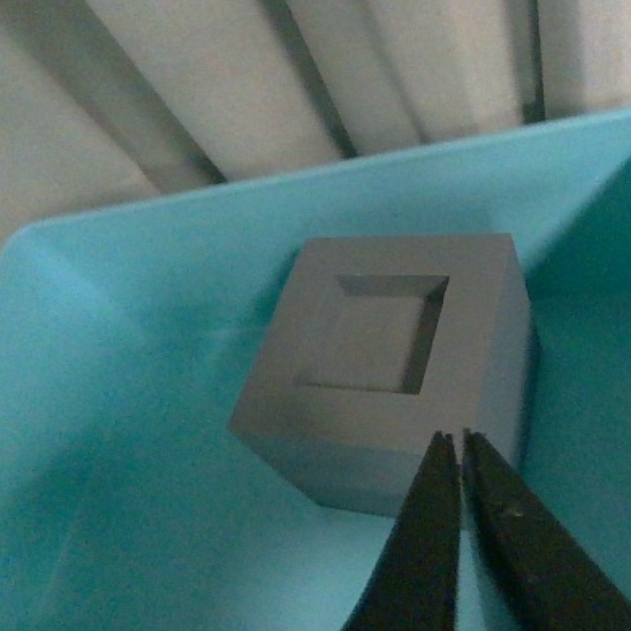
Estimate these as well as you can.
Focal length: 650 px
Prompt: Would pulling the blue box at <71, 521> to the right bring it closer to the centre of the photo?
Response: yes

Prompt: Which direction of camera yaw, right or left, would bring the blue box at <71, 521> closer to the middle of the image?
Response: left

